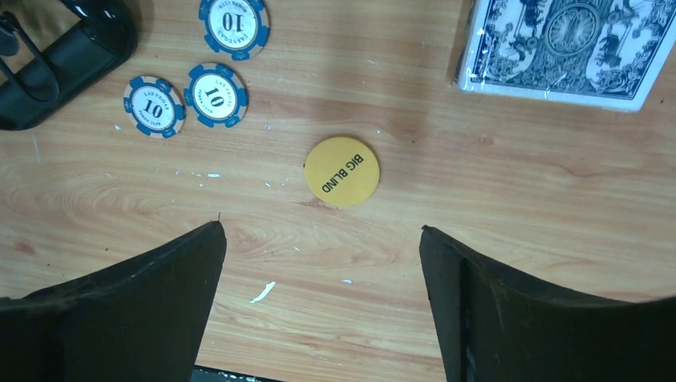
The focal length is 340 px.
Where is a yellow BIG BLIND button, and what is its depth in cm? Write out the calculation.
Pixel: (341, 163)
Edge pixels: (310, 187), (375, 155)
Size in the image = sqrt((375 - 310)**2 + (187 - 155)**2) = 72 px
Physical size ~ 4.8 cm
Depth = focal length * physical size / size in the image = 340 * 4.8 / 72 = 22.7 cm
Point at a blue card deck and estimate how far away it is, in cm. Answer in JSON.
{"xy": [564, 51], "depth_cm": 16.0}
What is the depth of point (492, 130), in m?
0.199
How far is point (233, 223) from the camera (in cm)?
25.0
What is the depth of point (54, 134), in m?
0.236
